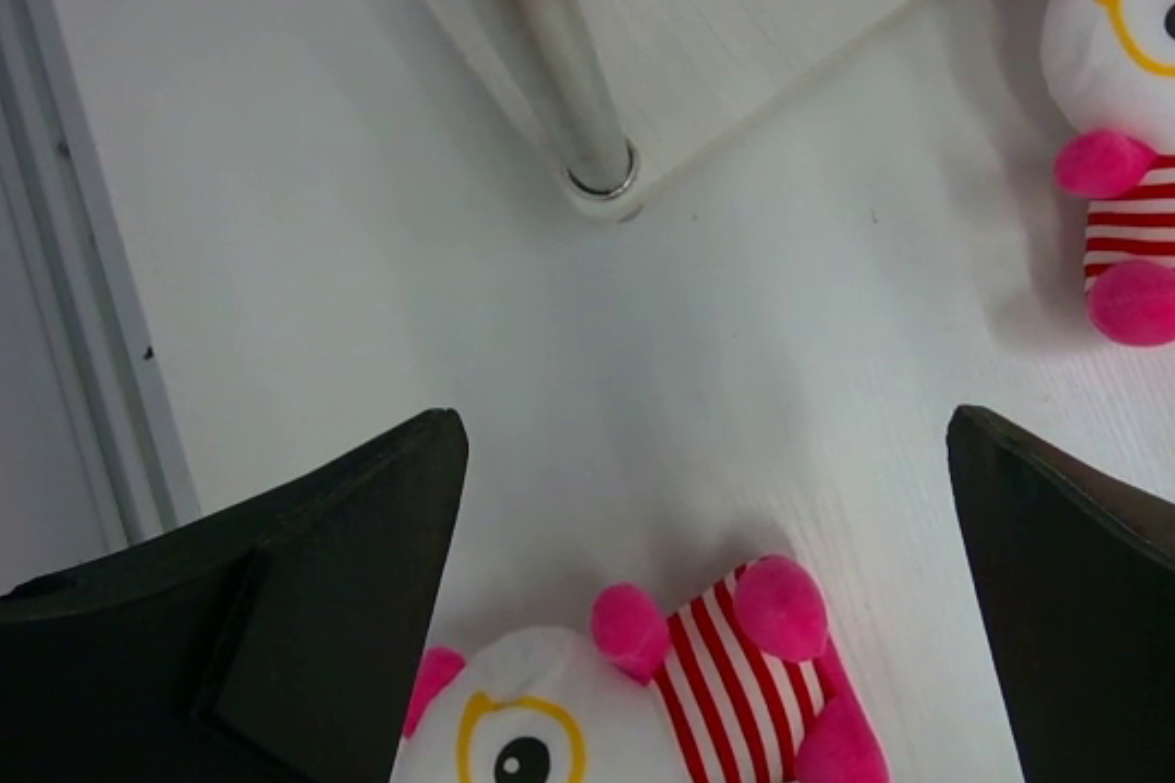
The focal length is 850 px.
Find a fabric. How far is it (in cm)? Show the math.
Pixel: (742, 707)
Edge pixels: (667, 714), (808, 661)
Apparent span = sqrt((808 - 667)^2 + (714 - 661)^2) = 151 px
Real span: about 6.0 cm
Distance from the camera = focal length * real span / apparent span = 850 * 6.0 / 151 = 33.8 cm
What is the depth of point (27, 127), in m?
0.432
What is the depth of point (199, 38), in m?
0.418
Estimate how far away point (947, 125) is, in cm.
41.1
